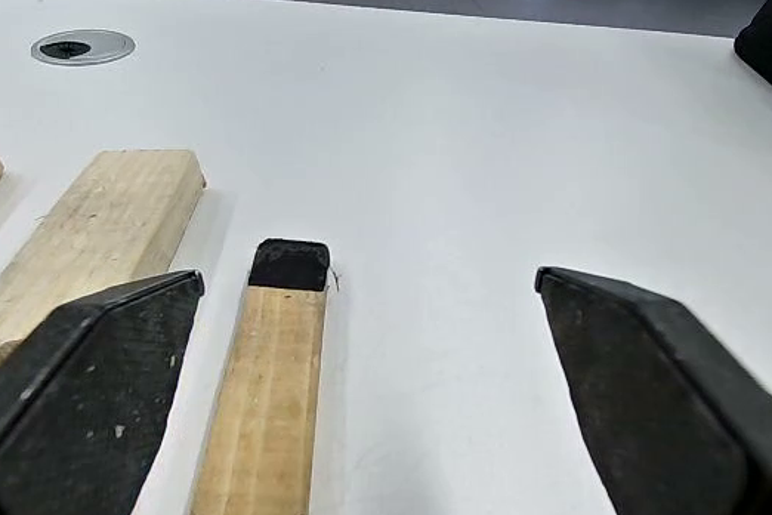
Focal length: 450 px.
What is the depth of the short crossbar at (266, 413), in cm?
11.7
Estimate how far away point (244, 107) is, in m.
0.248
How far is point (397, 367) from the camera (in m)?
0.143
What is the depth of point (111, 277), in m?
0.130
